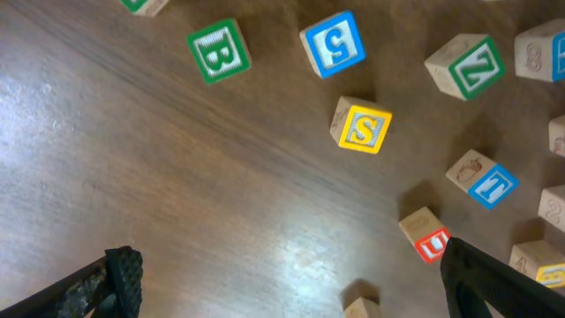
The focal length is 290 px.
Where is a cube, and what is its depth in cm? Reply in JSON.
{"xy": [465, 66], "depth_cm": 18.2}
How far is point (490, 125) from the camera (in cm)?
23.3
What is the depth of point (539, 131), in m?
0.24
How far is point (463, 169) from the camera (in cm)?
23.5
